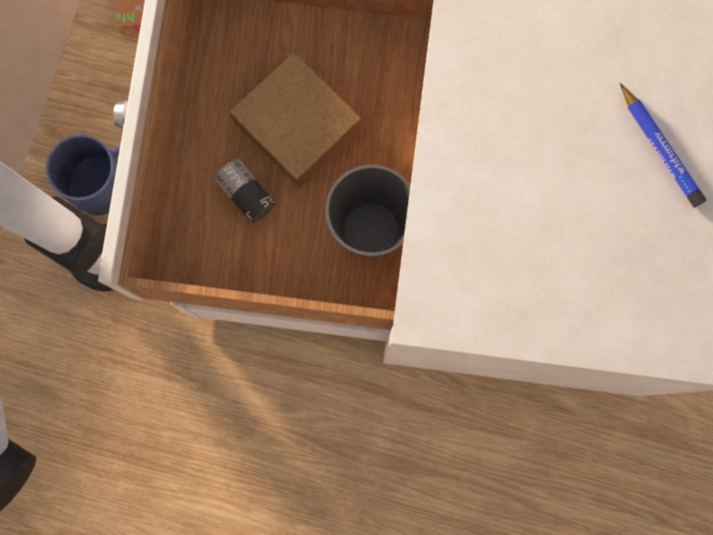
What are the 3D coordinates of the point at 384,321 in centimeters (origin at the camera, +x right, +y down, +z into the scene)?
(2.7, 5.1, 95.9)

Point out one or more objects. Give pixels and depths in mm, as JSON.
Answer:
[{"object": "marker", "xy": [663, 148], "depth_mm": 897}, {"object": "cup", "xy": [369, 210], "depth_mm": 1054}]

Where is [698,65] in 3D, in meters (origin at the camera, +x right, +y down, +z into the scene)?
(0.314, -0.186, 0.922)

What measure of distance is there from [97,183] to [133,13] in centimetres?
21.7

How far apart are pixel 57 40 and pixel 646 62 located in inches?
57.74

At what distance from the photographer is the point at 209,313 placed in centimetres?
113.5

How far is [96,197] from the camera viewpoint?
1158 mm

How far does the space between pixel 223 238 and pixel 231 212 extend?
1.13 inches

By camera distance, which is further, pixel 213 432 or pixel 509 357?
pixel 213 432

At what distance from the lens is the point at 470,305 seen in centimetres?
89.0

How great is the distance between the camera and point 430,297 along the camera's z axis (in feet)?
2.922

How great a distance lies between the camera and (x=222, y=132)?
3.516 ft

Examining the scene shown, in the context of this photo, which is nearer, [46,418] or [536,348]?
[536,348]

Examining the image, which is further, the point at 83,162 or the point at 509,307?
the point at 83,162

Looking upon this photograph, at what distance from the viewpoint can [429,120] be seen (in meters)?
0.915

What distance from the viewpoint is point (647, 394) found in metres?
1.137

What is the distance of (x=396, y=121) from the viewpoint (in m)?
1.073

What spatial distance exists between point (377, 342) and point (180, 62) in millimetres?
406
